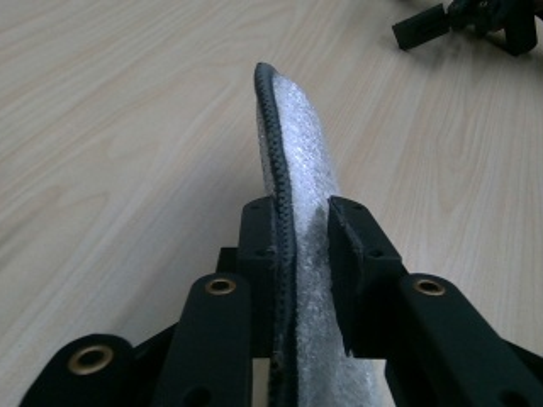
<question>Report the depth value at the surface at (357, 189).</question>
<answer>22.2 centimeters</answer>
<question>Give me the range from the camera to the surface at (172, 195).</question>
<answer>19.2 centimeters</answer>
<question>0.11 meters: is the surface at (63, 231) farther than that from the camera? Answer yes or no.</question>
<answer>Yes</answer>
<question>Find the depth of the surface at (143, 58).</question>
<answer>24.7 centimeters</answer>
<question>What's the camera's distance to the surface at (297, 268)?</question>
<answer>9.3 centimeters</answer>
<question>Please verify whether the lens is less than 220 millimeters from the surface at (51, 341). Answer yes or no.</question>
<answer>Yes</answer>
